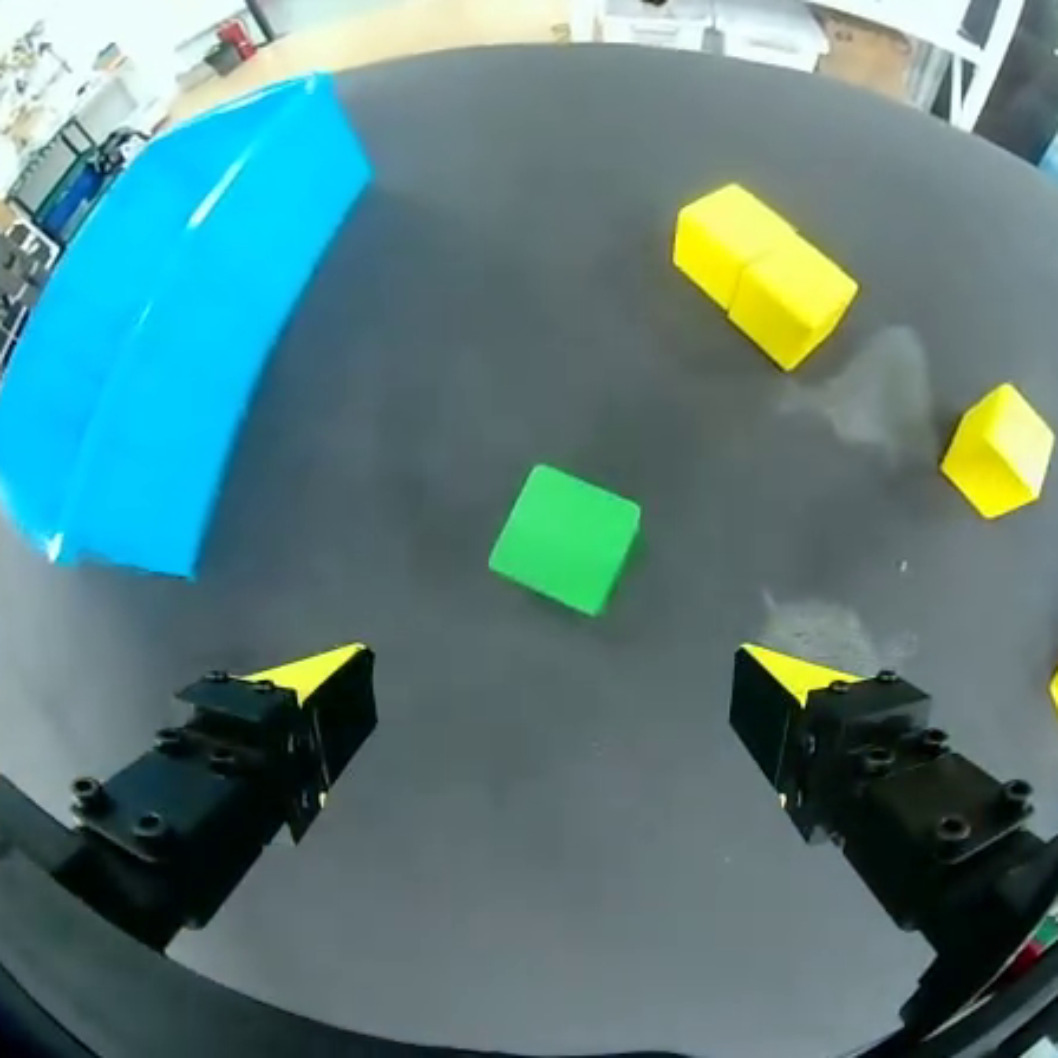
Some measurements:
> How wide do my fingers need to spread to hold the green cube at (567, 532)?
Close to 2.9 cm.
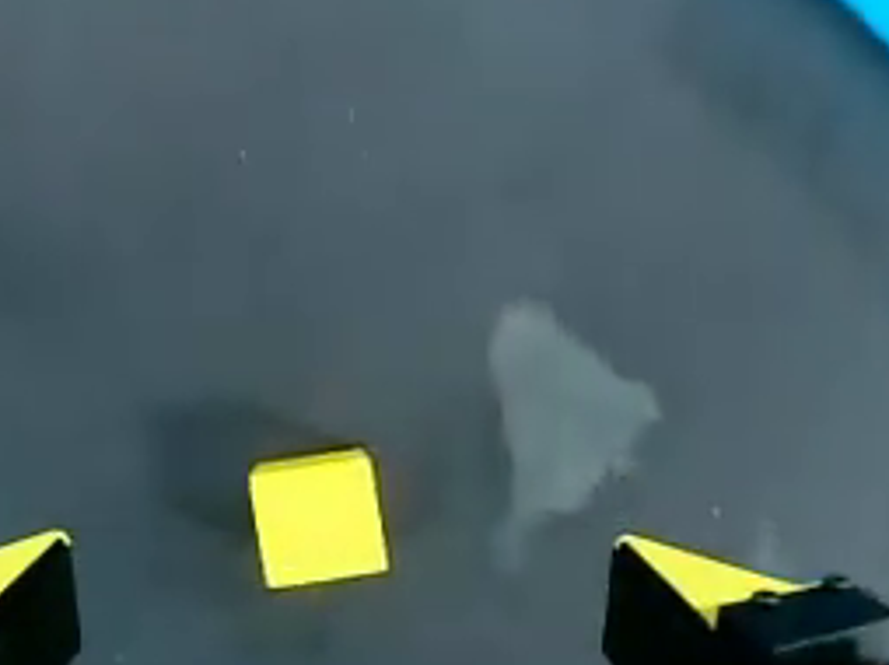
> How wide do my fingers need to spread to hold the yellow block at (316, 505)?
Close to 3.0 cm.
